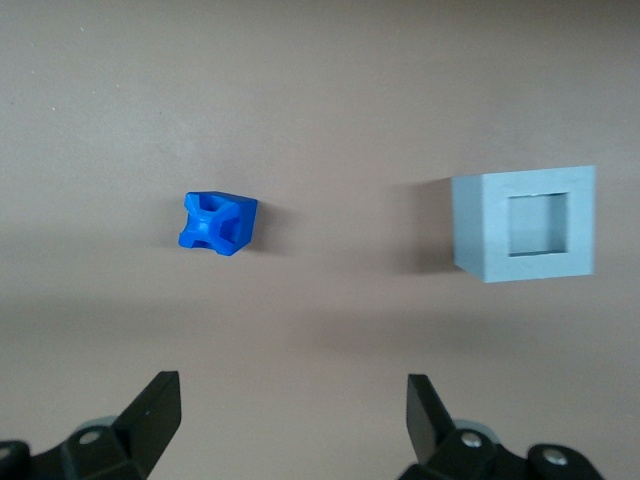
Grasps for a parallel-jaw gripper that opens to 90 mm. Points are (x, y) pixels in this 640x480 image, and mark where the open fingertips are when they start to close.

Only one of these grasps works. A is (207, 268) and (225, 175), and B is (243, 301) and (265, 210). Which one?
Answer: A

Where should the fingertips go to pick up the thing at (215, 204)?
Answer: [[172, 207], [257, 236]]

